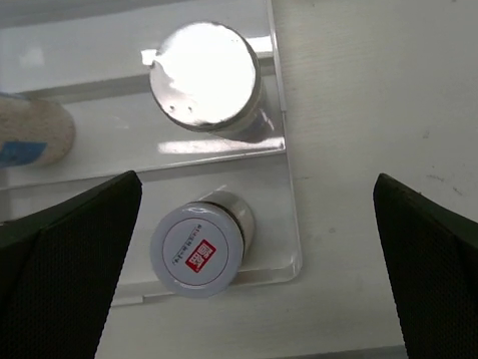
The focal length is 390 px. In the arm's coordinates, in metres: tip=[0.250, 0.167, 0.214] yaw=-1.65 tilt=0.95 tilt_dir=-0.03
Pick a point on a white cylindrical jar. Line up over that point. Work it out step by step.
White cylindrical jar: at (199, 243)
Going straight down, the gripper lands at: (282, 171)
Offset right in the picture: about -0.050 m
Offset up in the picture: about -0.045 m
Picture right, in the arm's axes = (cos(yaw), sin(yaw)) = (cos(-1.65), sin(-1.65)) = (-0.079, -0.997)
Picture up, in the arm's axes = (-sin(yaw), cos(yaw)) = (0.997, -0.079)
Move = offset right * picture right + offset up * picture up = -0.050 * (-0.079, -0.997) + (-0.045) * (0.997, -0.079) = (-0.041, 0.053) m
Target = tip + move = (0.250, 0.167) + (-0.041, 0.053) = (0.209, 0.220) m
Distance to move = sqrt((-0.041)^2 + 0.053^2) = 0.067 m
Lined up to begin with (within 0.02 m)? 0.067 >= 0.02, so no
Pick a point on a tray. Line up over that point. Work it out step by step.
Tray: at (75, 45)
Going straight down, the gripper lands at: (282, 171)
Offset right in the picture: about -0.193 m
Offset up in the picture: about 0.116 m
Picture right, in the arm's axes = (cos(yaw), sin(yaw)) = (cos(-1.65), sin(-1.65)) = (-0.079, -0.997)
Picture up, in the arm's axes = (-sin(yaw), cos(yaw)) = (0.997, -0.079)
Move = offset right * picture right + offset up * picture up = -0.193 * (-0.079, -0.997) + 0.116 * (0.997, -0.079) = (0.131, 0.183) m
Target = tip + move = (0.250, 0.167) + (0.131, 0.183) = (0.381, 0.350) m
Distance to move = sqrt(0.131^2 + 0.183^2) = 0.225 m
Lined up to begin with (within 0.02 m)? 0.225 >= 0.02, so no
